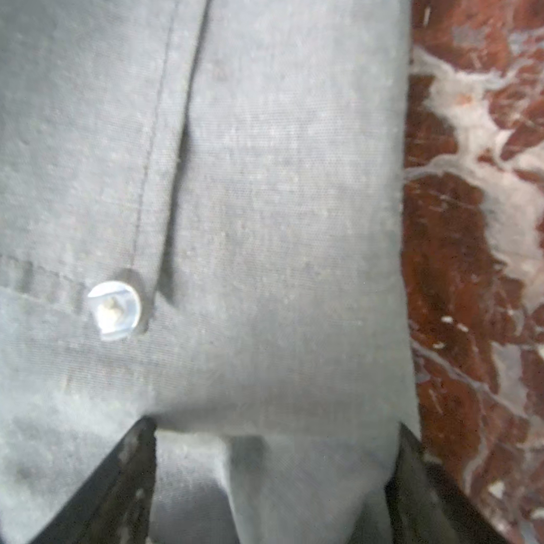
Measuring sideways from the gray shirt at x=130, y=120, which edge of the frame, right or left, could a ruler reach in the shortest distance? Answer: left
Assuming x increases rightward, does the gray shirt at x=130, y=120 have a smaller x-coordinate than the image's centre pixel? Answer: yes
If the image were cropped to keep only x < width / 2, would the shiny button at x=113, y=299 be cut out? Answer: no
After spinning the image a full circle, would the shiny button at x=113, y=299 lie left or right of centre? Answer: left
